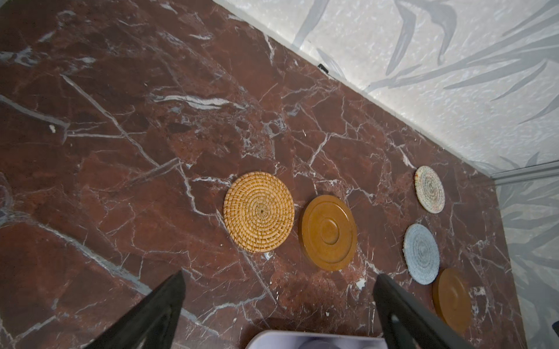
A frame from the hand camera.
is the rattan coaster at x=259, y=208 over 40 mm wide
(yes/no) Yes.
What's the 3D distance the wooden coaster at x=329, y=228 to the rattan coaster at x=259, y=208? 121 mm.
